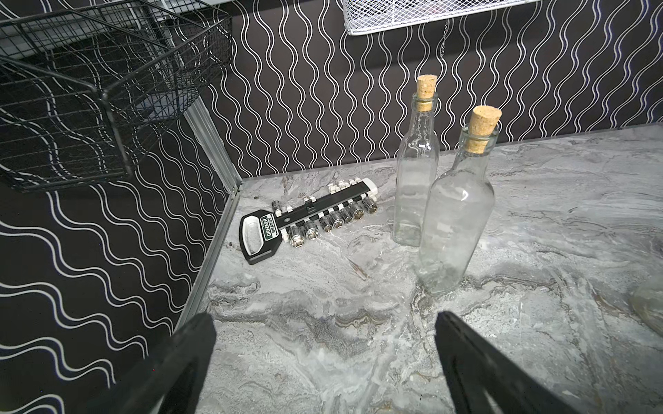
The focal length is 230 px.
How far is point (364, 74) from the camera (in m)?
0.535
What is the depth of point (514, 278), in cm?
36.7
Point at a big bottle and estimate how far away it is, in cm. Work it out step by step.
Pixel: (420, 144)
Opposite edges: (398, 157), (437, 162)
Apparent size = sqrt((437 - 398)**2 + (162 - 157)**2) = 39 px
Actual size ~ 5.5 cm
Depth = focal length * actual size / apparent size = 230 * 5.5 / 39 = 32.4 cm
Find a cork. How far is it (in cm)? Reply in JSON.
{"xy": [426, 81], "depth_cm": 26.8}
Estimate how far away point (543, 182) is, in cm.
49.2
